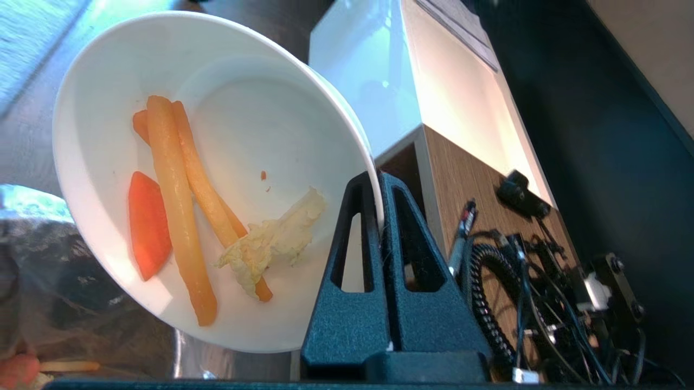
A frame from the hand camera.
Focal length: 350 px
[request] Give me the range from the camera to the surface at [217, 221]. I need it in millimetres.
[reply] about 149 millimetres
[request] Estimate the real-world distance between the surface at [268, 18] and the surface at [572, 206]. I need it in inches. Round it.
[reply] about 41 inches
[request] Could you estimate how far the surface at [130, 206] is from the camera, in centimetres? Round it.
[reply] about 14 centimetres
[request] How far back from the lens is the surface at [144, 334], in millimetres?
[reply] about 276 millimetres
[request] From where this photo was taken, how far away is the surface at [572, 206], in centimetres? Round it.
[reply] about 73 centimetres
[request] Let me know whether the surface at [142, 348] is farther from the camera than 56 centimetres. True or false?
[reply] false
